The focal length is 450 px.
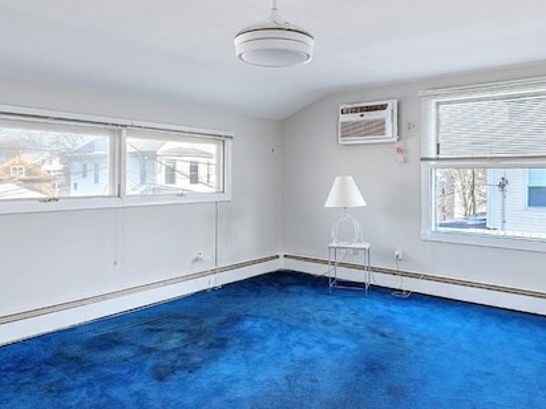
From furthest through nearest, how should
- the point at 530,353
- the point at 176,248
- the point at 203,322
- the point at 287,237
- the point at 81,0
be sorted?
the point at 287,237
the point at 176,248
the point at 203,322
the point at 530,353
the point at 81,0

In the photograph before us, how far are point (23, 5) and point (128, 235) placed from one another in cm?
222

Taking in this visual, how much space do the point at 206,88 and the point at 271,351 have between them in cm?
256

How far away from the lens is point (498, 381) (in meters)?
2.77

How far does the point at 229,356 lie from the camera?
3.20 metres

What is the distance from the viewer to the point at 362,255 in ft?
17.2

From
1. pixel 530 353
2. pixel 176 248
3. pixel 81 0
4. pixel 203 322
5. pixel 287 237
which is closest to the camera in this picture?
pixel 81 0

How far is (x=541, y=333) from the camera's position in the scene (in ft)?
11.7

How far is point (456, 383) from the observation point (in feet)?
9.06

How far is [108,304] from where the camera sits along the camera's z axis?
4131mm

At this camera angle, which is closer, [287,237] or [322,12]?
[322,12]

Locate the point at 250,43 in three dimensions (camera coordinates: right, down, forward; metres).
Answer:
(-0.11, -0.82, 2.27)

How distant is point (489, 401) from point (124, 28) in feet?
10.5

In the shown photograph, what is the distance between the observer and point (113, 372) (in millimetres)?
2986

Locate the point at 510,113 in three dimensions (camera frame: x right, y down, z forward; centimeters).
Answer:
(223, -85, 414)

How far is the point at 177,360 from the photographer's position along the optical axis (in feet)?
10.4

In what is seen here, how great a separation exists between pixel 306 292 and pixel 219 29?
2.85m

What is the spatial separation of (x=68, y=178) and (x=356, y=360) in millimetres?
2778

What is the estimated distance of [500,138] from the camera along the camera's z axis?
13.8 ft

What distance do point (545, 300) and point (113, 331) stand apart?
3705 mm

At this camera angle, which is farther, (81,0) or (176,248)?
(176,248)

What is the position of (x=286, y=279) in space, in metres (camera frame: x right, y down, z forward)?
(0.16, 0.88, 5.40)

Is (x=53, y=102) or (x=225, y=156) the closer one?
(x=53, y=102)
